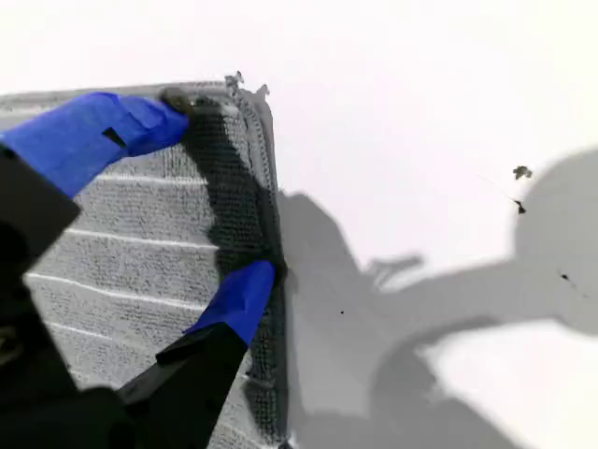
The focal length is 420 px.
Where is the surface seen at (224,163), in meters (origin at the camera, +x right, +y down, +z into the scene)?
(-0.027, -0.021, 0.143)

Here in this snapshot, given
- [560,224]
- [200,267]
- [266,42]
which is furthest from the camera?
[200,267]

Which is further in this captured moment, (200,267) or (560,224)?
(200,267)

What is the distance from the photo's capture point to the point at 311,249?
0.458ft

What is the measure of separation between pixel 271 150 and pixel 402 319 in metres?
0.068

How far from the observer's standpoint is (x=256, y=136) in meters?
0.138

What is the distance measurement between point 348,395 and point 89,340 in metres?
0.133

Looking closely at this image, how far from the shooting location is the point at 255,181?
14.2 cm

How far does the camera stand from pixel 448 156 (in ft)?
0.369

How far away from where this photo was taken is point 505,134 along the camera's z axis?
0.345 ft

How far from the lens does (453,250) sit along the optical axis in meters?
0.117

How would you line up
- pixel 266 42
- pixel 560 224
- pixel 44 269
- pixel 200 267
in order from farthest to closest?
pixel 44 269
pixel 200 267
pixel 266 42
pixel 560 224

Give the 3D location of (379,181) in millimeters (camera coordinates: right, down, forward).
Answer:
(22, -12, 123)

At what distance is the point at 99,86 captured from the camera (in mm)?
172

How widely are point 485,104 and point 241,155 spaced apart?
7.5cm

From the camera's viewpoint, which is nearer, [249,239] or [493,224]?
[493,224]

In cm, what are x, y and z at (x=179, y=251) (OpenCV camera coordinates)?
(-4.9, 1.0, 16.7)

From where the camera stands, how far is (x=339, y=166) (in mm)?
128

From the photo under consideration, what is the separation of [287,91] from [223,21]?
0.105 feet

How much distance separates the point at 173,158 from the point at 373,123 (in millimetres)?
75

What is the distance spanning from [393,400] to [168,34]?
146mm

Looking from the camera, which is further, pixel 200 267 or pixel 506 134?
pixel 200 267

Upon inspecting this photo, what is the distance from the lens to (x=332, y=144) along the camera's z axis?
0.420ft
